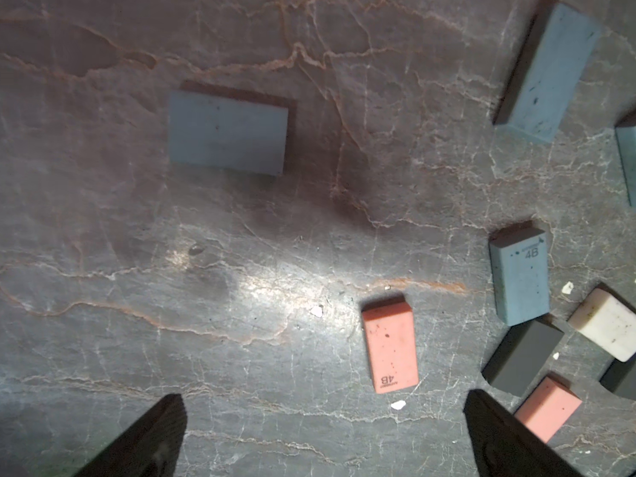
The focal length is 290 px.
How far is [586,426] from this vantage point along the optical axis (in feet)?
0.636

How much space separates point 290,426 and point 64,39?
0.197 m

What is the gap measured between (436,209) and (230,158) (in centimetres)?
9.7

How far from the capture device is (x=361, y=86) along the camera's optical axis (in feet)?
0.397

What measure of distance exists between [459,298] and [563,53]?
112mm

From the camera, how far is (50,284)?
13.2 centimetres

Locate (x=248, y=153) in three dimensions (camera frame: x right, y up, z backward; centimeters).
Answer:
(-2.7, 3.1, -11.6)

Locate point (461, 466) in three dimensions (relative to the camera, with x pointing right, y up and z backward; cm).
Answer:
(9.9, -14.7, -19.2)

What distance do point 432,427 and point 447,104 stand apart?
0.582 feet

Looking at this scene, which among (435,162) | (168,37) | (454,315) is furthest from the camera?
(454,315)

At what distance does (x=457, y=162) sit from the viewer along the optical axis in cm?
13.4

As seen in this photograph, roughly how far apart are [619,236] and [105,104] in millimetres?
256

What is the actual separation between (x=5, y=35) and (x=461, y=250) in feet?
0.670

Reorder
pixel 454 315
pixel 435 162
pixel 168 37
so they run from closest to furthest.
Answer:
1. pixel 168 37
2. pixel 435 162
3. pixel 454 315

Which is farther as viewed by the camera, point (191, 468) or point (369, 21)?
point (191, 468)

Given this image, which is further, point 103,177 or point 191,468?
point 191,468

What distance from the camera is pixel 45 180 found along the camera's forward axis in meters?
0.120

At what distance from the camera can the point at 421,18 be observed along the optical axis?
0.116 meters

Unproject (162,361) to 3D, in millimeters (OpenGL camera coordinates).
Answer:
(-79, -59, -148)

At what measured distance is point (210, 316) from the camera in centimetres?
14.4

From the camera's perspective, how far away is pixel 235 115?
111 millimetres

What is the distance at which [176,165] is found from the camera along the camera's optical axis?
0.404ft

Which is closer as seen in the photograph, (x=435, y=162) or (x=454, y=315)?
(x=435, y=162)
